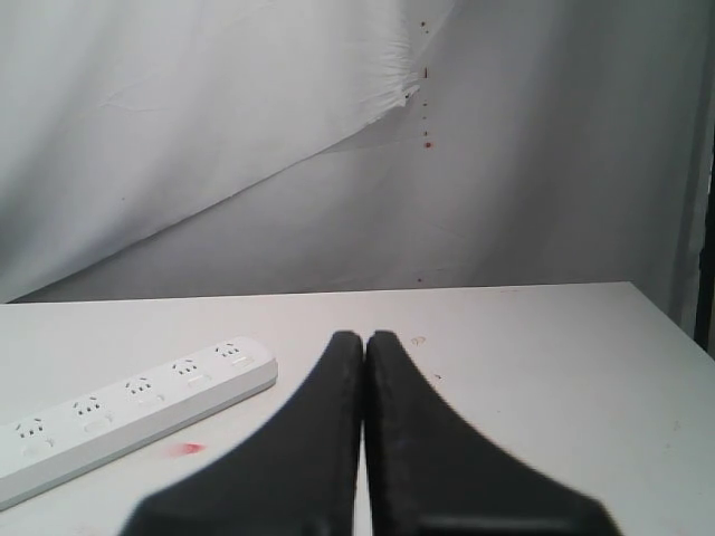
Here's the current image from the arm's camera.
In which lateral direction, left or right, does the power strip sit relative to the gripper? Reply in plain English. left
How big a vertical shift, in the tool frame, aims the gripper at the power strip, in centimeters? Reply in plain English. Moving 21.0 centimeters down aligns it.
